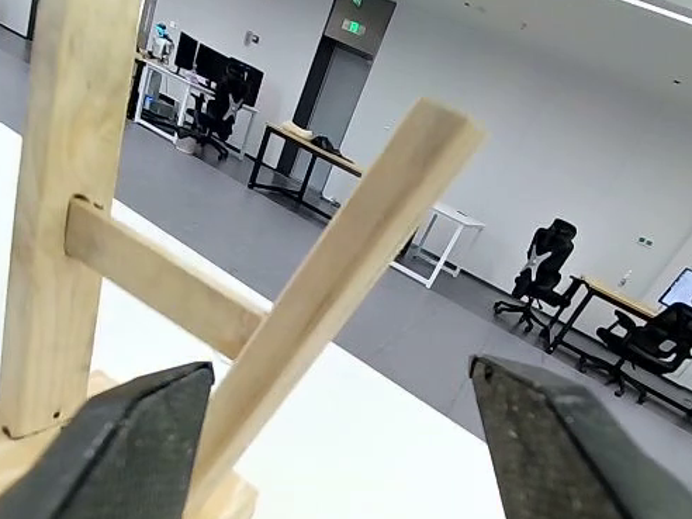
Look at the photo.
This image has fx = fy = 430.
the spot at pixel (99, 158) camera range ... 8 inches
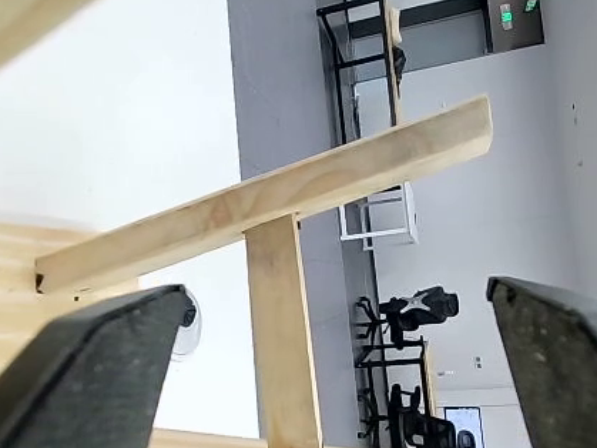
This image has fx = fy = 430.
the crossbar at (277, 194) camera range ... 7 inches
